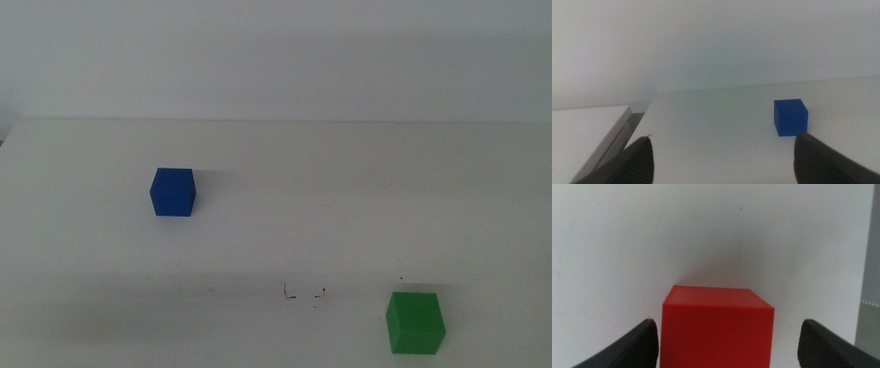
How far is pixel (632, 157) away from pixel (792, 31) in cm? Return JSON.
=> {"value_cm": 55.3}
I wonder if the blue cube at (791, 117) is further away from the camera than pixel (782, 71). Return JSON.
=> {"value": false}
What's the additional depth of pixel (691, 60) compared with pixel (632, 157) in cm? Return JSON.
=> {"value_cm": 51.6}
